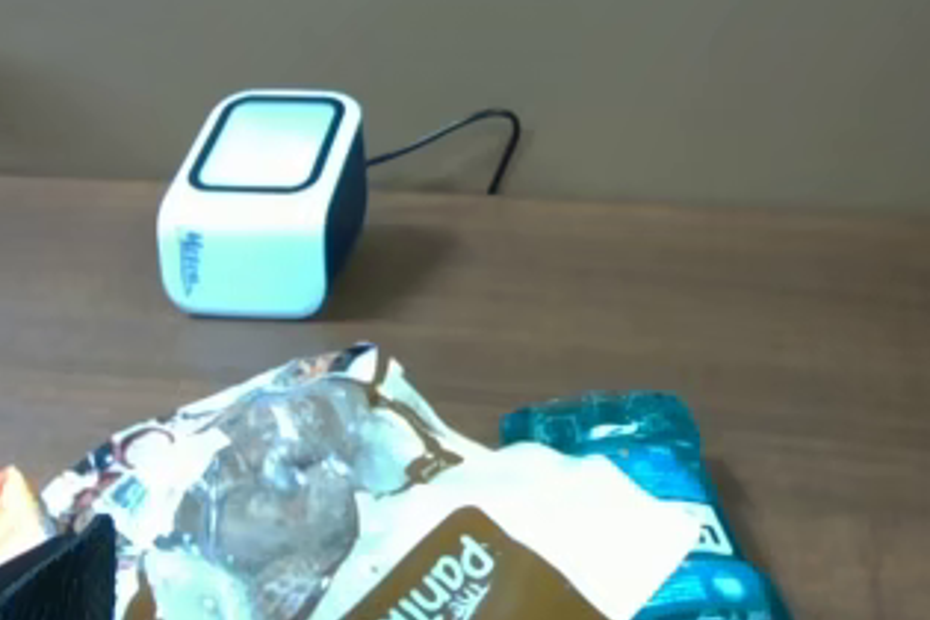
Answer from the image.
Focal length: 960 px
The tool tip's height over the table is 0.19 metres.
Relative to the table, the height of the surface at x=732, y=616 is 0.04 metres.
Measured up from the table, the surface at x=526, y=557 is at 0.04 metres.
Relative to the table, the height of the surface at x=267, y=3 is 0.12 metres.
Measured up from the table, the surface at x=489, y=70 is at 0.08 metres.
